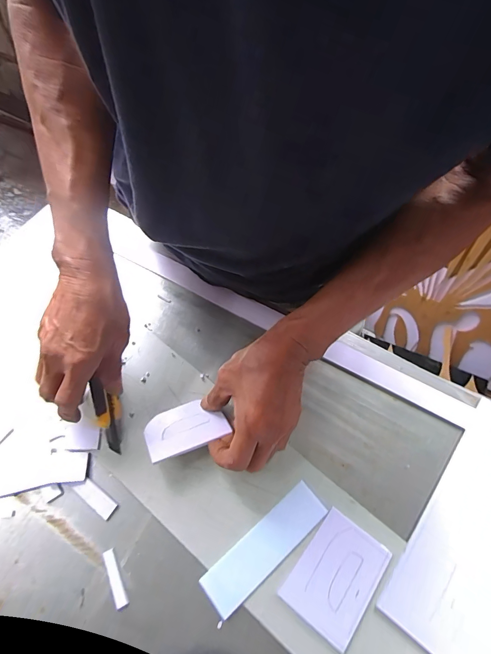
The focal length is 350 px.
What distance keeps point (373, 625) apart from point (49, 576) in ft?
0.986

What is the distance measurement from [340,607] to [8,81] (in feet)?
7.013

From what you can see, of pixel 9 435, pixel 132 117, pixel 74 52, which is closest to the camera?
pixel 132 117

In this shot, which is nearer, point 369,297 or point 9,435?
point 369,297

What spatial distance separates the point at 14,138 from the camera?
1.606m

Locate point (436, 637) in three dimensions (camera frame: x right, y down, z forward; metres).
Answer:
(0.167, 0.271, 0.310)

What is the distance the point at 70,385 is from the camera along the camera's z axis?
31.1 centimetres

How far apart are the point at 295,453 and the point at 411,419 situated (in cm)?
13.8

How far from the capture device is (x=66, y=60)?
28.4 cm

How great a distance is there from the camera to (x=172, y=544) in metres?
0.345

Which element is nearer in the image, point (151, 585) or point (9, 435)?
point (151, 585)

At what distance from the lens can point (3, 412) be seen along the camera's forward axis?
0.394 m

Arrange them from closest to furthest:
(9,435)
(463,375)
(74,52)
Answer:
(74,52), (9,435), (463,375)

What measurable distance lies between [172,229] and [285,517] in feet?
0.981

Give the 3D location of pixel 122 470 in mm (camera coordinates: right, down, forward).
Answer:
(-128, 151, 371)

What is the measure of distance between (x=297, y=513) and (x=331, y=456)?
67 millimetres

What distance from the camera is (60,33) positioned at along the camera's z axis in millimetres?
279

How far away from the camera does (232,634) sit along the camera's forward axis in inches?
12.35

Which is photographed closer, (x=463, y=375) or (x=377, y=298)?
(x=377, y=298)

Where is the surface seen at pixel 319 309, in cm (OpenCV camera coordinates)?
(6.8, -1.6, 32.2)

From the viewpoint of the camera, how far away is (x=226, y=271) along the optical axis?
36.2 centimetres

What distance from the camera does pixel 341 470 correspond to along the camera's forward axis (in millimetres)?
372

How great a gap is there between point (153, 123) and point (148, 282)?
360 mm
